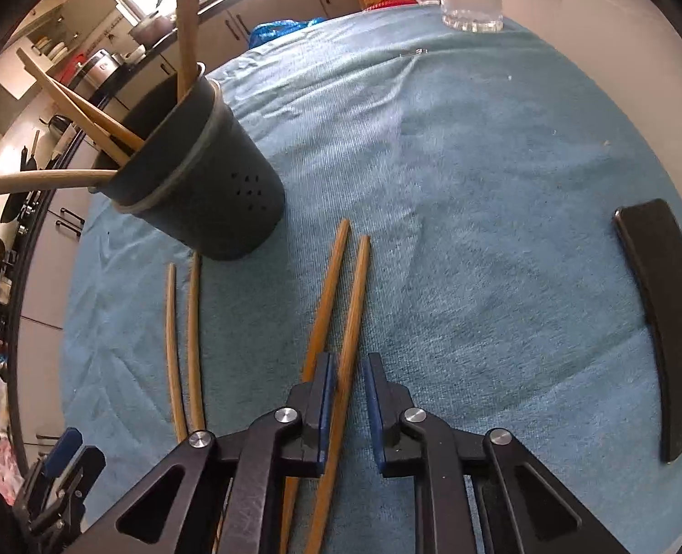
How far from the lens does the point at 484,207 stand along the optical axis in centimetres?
13.5

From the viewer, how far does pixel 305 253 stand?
0.514ft

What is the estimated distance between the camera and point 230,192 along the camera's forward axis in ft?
0.422

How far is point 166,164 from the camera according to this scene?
0.300 ft

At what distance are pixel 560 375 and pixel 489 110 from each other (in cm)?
17.8

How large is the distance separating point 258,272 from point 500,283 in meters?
0.133

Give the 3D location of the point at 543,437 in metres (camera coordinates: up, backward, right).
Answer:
(-0.073, -0.088, 0.094)

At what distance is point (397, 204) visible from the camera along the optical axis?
15.0 cm

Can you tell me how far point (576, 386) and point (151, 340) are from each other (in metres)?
0.271

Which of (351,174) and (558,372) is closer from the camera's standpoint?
(558,372)

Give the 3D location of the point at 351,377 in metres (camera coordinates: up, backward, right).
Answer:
(-0.046, -0.124, 0.005)

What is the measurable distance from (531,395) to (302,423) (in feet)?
0.337

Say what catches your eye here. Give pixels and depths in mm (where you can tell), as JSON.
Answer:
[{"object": "dark utensil cup", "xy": [199, 183], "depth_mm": 110}, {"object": "black flat slab", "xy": [664, 319]}, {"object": "clear glass jug", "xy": [468, 1]}]

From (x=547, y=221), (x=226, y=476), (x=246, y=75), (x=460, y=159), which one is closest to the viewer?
(x=226, y=476)

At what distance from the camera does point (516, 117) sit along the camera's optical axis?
0.148m

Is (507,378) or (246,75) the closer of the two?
(507,378)

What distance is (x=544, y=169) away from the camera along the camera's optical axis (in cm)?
13.0

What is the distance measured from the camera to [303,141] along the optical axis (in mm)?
190
